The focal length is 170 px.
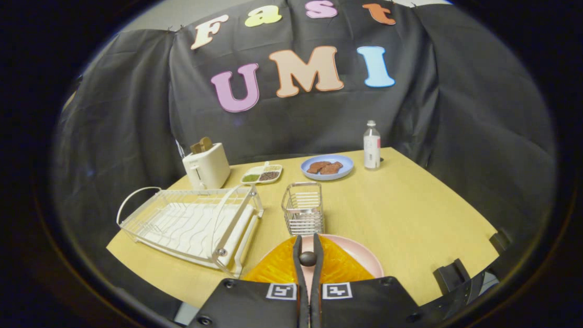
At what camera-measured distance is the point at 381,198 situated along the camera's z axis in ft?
1.409

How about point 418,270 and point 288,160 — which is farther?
point 288,160

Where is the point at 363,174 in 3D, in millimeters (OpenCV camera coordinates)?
(256, 41, 571)

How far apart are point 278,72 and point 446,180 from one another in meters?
1.186

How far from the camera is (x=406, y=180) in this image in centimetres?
47.0

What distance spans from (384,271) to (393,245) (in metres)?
0.077

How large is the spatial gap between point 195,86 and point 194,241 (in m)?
0.967

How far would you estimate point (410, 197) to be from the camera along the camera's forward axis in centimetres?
39.2

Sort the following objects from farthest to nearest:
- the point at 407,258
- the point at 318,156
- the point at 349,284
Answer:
the point at 318,156 → the point at 407,258 → the point at 349,284

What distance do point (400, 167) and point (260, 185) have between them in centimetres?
53.9

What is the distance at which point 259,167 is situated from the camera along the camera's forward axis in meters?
0.775

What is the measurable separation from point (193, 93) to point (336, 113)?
0.870m

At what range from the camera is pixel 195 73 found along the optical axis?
79.1 centimetres

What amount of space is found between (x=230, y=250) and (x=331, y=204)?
0.981 ft

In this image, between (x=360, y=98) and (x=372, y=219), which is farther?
(x=360, y=98)

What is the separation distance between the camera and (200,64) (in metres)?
0.765

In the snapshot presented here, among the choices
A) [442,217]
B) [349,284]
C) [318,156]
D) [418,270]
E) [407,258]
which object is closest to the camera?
[349,284]

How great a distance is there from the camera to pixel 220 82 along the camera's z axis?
812mm

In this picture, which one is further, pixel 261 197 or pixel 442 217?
pixel 261 197

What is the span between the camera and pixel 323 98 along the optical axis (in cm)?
80.5

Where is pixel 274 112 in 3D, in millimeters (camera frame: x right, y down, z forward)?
(-94, -307, 863)

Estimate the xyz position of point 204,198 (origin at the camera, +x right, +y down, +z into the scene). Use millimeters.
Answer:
(-338, 145, 585)

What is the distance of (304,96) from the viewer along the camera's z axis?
81.2 centimetres
